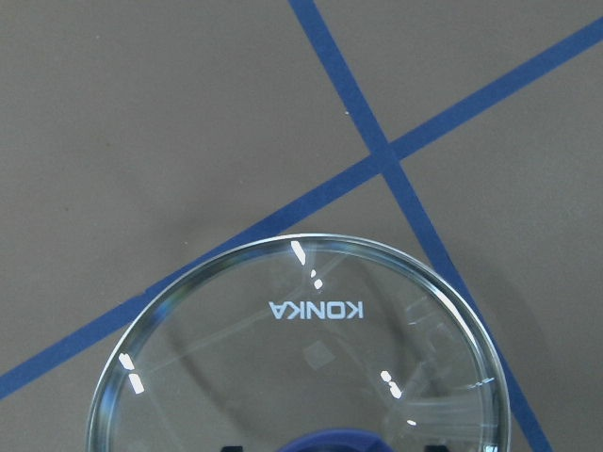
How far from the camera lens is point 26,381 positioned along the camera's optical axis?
0.709 ft

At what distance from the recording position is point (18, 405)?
0.22 metres

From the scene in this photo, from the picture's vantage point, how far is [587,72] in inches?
8.62

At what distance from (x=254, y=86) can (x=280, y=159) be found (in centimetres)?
3.6

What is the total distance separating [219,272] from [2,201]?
0.11m

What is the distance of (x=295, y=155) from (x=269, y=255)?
50mm

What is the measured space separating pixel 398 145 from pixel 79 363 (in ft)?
0.63

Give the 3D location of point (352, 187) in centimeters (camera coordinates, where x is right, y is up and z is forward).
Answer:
(2.5, 2.0, 21.7)

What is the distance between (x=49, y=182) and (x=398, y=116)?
0.17 meters

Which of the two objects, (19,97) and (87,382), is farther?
(87,382)

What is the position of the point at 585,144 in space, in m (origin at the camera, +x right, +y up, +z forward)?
(0.146, 0.043, 0.224)

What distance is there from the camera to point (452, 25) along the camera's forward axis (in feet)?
0.69

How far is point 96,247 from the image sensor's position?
0.21m

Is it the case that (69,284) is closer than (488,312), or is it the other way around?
(69,284)

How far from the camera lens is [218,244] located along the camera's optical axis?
215 mm

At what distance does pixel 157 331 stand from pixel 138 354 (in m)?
0.01

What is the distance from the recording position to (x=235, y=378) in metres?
0.21

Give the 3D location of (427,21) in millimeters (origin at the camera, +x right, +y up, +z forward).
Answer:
(60, 99, 209)

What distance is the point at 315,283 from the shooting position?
0.21m

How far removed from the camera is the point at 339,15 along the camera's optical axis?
205 mm
